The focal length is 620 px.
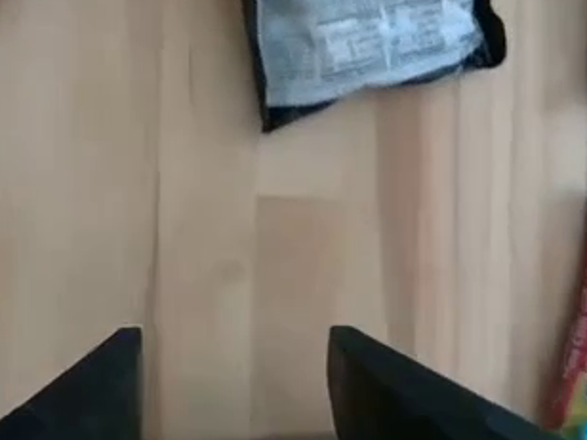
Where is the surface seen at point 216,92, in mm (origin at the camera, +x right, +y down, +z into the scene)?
(-36, -58, 282)

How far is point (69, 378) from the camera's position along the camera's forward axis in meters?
0.078

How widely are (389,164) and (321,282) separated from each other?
0.070m

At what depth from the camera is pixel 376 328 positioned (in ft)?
1.058

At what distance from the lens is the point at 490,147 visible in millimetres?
357

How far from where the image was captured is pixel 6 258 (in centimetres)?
23.7

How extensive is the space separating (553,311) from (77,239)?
27.2 cm

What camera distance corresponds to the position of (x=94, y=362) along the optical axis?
8.4cm

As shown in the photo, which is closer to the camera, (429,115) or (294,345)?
(294,345)

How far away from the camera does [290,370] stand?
0.299 meters

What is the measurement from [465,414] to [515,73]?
12.71 inches

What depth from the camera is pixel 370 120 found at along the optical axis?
32.1 cm

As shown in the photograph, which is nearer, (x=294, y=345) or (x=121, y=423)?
(x=121, y=423)

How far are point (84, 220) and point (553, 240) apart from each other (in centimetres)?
26.4

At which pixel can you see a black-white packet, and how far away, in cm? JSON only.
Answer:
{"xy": [364, 2], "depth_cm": 28.0}

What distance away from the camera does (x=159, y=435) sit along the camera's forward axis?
0.874 feet

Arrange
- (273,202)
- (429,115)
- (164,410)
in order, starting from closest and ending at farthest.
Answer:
(164,410) < (273,202) < (429,115)

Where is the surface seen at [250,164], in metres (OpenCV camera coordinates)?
(-0.021, -0.025, 0.290)
